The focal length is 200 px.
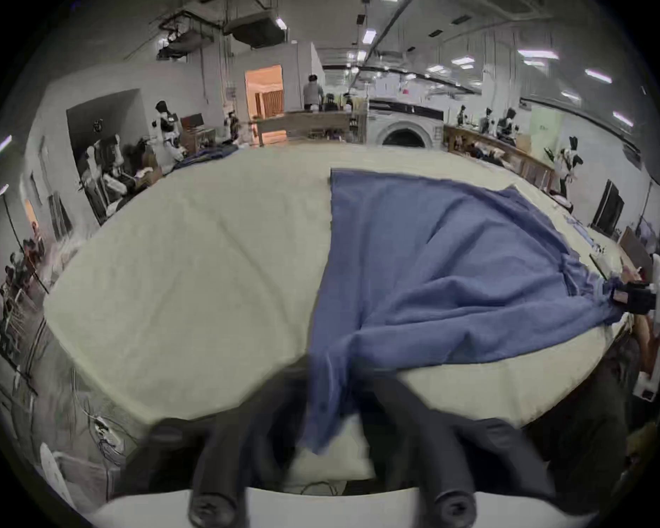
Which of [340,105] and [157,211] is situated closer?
[157,211]

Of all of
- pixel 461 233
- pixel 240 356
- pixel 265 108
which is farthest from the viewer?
pixel 265 108

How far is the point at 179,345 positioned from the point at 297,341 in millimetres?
122

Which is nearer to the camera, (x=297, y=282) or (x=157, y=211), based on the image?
(x=297, y=282)

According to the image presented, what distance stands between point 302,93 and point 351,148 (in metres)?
5.760

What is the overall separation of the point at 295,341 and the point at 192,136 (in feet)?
15.901

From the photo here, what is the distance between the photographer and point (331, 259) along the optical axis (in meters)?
0.236

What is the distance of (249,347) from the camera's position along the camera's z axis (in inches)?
6.23

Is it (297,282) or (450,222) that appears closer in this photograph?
(297,282)

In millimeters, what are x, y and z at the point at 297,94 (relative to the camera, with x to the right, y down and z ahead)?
(-919, -4915, 4414)

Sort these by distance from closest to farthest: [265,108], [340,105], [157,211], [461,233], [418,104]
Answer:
1. [461,233]
2. [157,211]
3. [418,104]
4. [340,105]
5. [265,108]

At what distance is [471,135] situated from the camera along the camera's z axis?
1.094 metres

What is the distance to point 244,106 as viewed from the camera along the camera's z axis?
445.8 centimetres

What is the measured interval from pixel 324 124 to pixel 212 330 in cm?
161.1

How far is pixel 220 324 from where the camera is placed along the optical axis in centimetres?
17.3

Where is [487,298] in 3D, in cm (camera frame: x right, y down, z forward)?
(17.2, 3.7, 17.3)

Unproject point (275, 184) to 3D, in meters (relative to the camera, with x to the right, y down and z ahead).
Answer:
(-0.128, -0.189, 0.440)

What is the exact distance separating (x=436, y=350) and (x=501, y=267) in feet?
0.671

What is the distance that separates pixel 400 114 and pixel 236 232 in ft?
4.739

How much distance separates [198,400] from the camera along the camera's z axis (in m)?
0.117

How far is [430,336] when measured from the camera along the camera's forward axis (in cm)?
11.7

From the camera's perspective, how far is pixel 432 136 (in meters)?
1.192

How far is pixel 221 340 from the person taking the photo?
0.161 m
